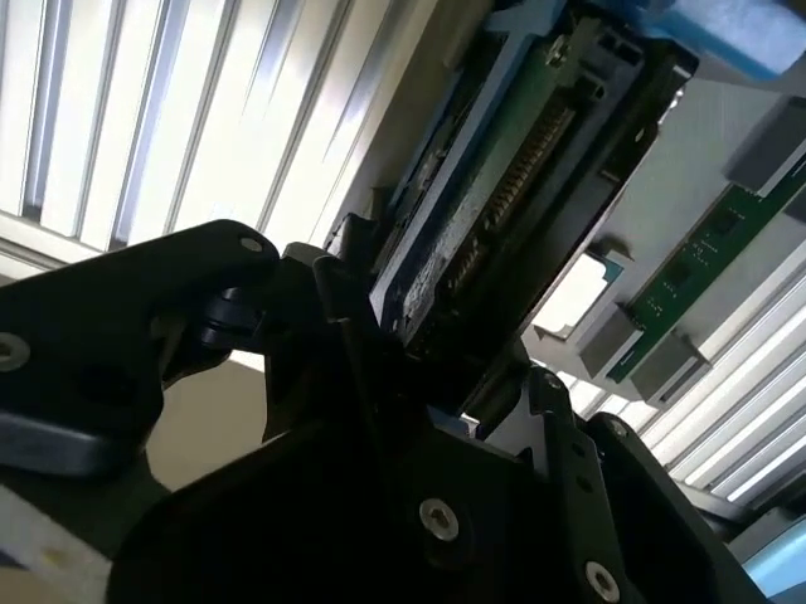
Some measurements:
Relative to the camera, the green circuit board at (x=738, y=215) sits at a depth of 22 cm.
